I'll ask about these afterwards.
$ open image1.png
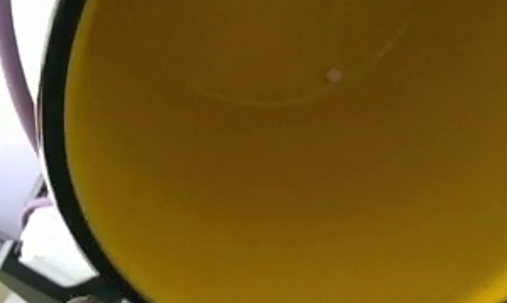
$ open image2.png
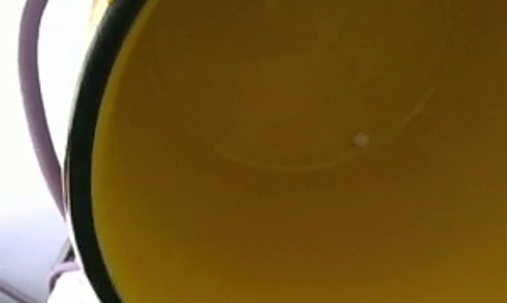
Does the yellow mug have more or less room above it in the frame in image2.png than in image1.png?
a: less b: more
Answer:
b
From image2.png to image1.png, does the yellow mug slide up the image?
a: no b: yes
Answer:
b
